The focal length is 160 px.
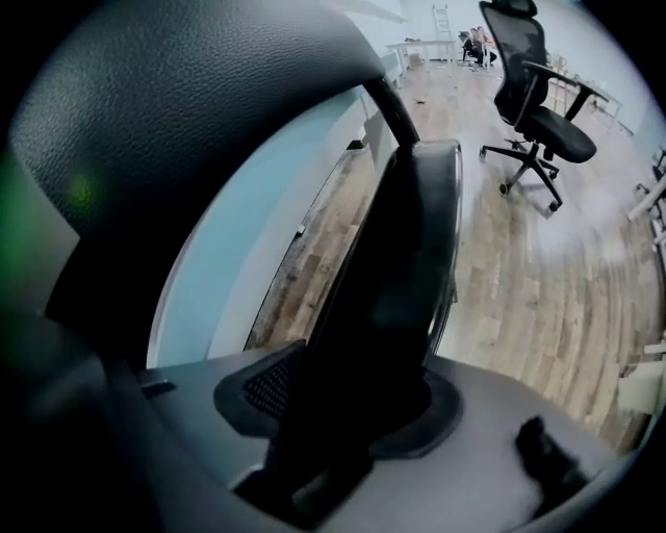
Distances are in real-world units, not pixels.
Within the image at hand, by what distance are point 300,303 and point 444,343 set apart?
0.799m

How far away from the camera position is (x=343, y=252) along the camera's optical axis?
0.938 m

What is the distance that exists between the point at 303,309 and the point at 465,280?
2.892 ft

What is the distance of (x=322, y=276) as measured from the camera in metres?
0.950

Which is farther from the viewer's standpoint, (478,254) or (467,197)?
(467,197)

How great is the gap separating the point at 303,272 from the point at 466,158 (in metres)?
1.421

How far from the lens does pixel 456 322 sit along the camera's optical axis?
0.567 metres

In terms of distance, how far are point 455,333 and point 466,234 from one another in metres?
0.492

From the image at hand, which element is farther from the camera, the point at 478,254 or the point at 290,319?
the point at 290,319

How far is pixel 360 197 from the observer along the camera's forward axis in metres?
1.049

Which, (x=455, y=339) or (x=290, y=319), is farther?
(x=290, y=319)

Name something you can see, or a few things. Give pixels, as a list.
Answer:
- black seat panel (401, 259)

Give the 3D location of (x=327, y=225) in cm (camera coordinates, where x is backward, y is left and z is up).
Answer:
(-107.7, 6.5, 28.4)

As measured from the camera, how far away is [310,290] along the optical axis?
95.1cm

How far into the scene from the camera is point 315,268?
990mm

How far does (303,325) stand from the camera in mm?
890

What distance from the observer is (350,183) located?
3.754ft

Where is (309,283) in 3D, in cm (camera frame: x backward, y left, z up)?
(-97.0, 16.8, -11.1)
